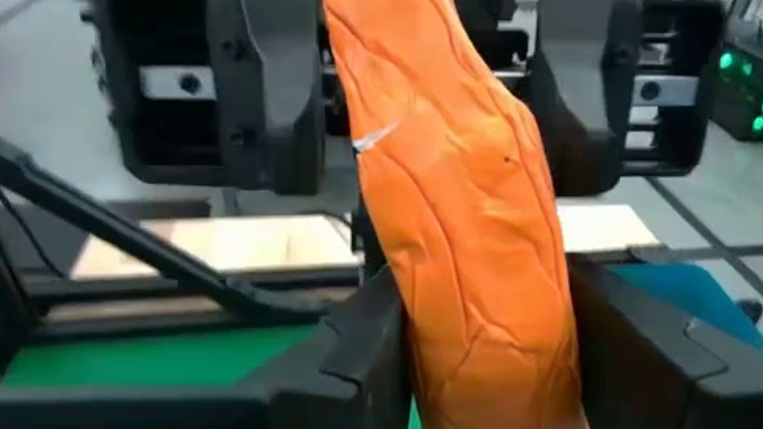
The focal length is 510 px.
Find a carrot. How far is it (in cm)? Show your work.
Pixel: (463, 230)
Edge pixels: (368, 215), (550, 176)
Apparent size = √((550 − 368)² + (215 − 176)²) = 186 px
Physical size ≈ 3.2 cm
Distance = focal length × physical size / apparent size = 510 × 3.2 / 186 = 8.8 cm
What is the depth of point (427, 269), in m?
0.09
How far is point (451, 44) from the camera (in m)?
0.09
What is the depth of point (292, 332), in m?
0.55
